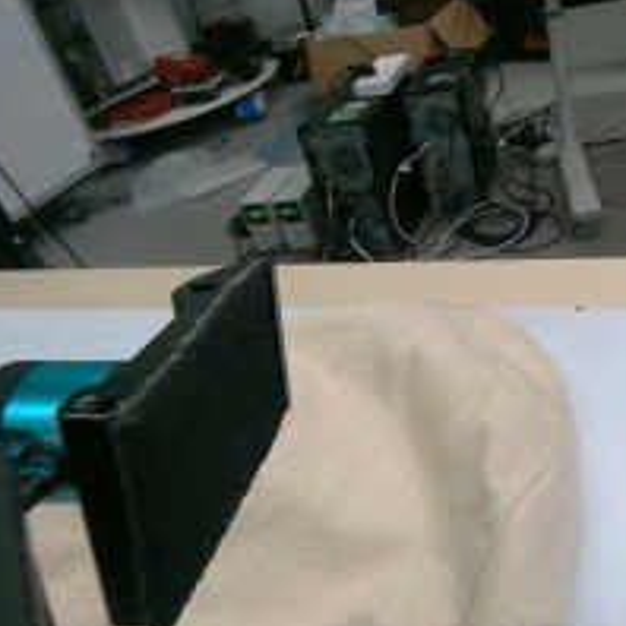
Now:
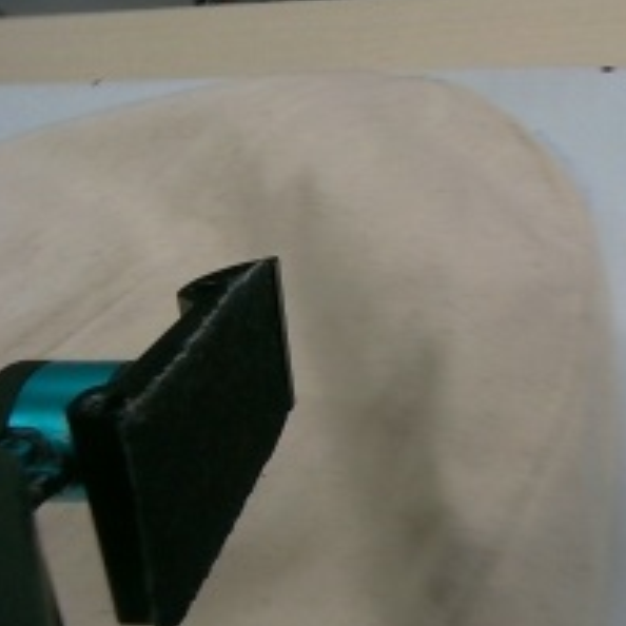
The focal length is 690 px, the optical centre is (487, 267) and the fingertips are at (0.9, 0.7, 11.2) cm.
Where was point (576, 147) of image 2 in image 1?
[562, 350]
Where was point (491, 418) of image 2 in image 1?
[513, 456]
